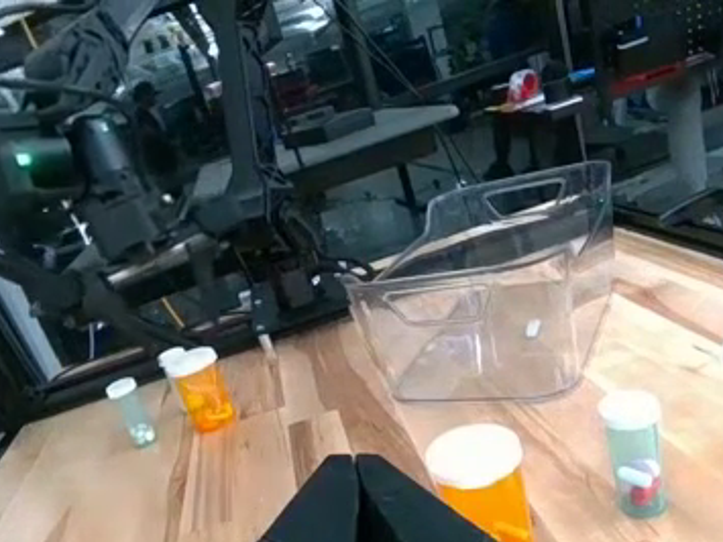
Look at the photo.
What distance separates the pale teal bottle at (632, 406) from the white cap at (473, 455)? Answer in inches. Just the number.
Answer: 3.2
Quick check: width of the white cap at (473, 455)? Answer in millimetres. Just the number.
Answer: 45
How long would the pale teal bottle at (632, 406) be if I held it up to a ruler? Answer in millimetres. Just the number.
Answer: 68
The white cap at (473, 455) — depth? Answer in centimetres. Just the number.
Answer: 31.8
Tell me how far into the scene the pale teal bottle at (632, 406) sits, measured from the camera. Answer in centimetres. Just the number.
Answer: 31.9
